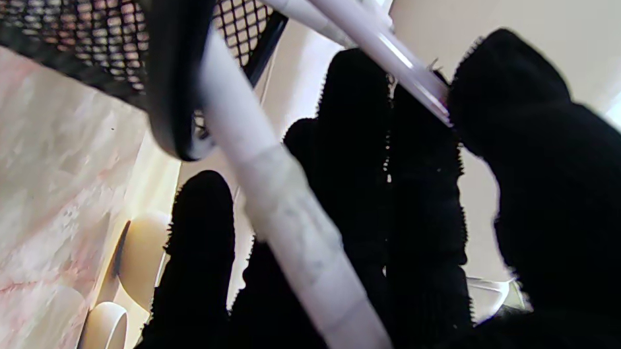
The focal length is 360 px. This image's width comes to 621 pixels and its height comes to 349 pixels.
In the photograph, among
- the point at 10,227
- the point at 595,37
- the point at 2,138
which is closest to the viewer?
the point at 2,138

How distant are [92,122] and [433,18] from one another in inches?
10.43

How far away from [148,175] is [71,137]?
0.126 meters

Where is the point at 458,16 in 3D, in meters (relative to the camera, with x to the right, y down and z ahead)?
(0.121, -0.129, 0.282)

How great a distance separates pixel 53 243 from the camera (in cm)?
28.4

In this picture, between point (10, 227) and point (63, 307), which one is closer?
point (10, 227)

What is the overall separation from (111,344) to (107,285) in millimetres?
72

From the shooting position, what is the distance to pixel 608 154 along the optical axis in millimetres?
50

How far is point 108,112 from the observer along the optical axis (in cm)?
27.0

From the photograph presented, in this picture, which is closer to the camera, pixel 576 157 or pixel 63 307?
pixel 576 157

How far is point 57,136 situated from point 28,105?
38mm

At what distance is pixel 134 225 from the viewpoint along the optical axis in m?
0.405

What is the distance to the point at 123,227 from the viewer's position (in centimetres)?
41.1

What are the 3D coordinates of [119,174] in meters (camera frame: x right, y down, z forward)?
(-0.171, 0.000, 0.343)

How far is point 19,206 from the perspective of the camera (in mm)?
218

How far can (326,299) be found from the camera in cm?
6.2

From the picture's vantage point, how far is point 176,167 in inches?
14.09

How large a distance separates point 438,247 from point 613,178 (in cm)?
5.0

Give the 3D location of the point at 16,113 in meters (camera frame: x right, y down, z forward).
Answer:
(-0.138, -0.029, 0.181)

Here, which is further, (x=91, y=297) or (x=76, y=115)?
(x=91, y=297)

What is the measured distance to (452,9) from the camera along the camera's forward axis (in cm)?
28.1

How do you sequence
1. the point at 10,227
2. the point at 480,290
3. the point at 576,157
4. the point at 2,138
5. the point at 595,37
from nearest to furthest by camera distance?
the point at 576,157
the point at 2,138
the point at 10,227
the point at 595,37
the point at 480,290
